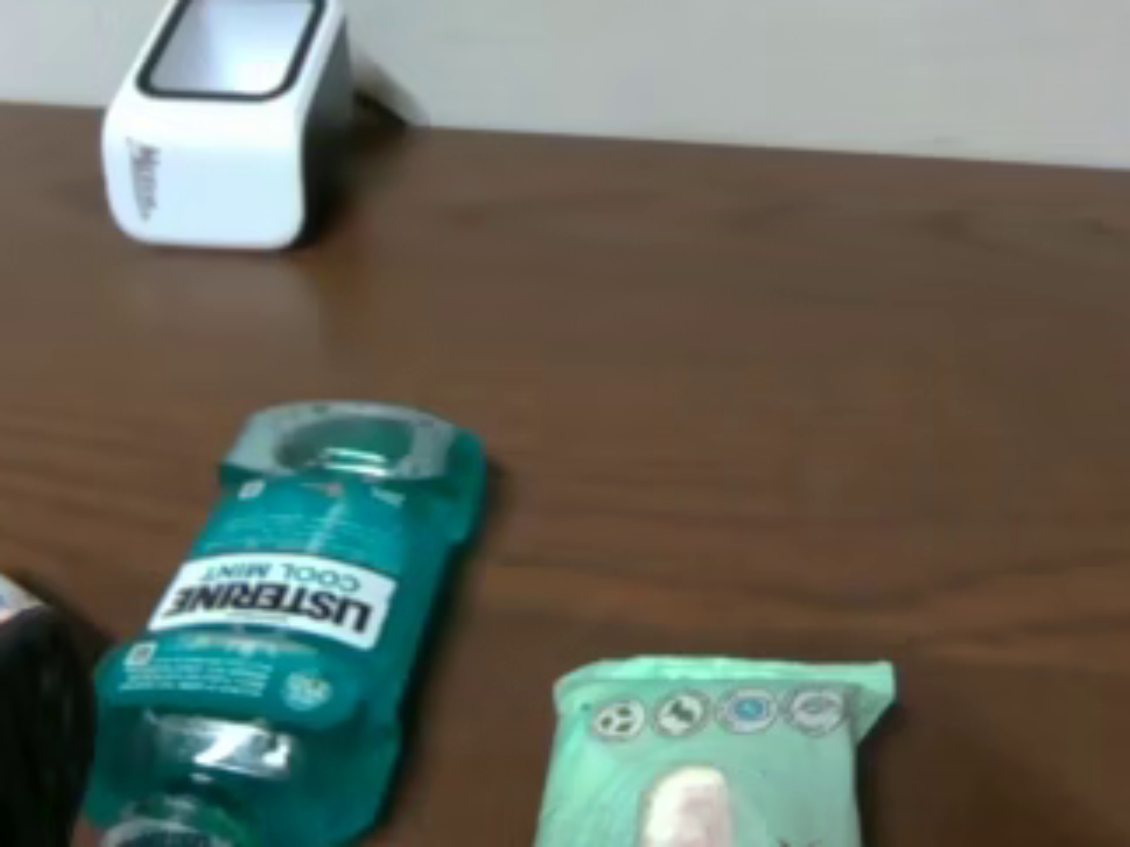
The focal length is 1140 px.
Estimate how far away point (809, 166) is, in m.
0.586
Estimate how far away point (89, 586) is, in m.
0.327
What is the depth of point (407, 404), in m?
0.406
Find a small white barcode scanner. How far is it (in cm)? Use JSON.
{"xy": [229, 110], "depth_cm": 47.6}
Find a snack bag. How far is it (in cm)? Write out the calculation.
Position in the image: (697, 820)
Opposite edges: (547, 794), (851, 794)
Size in the image = 851 − 547 = 304 px
True size ≈ 6.4 cm
Depth = focal length × true size ÷ size in the image = 1140 × 6.4 ÷ 304 = 24.0 cm
